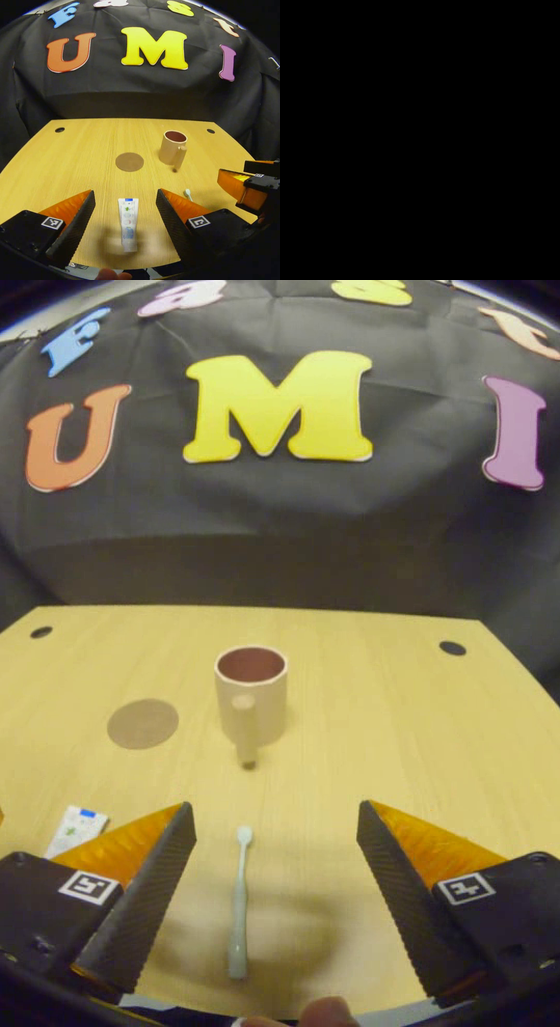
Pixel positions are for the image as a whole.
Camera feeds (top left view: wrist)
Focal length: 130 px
Give me the difference in range between the round brown coaster located at [129, 162] and the toothpaste located at [128, 224], the first being farther.
=> 18.1 centimetres.
In this picture, how far from the camera is the spot at pixel [143, 213]?
=> 23.5 centimetres.
From where this photo was taken, how far away is the spot at pixel [163, 200]?
=> 11.9 centimetres.
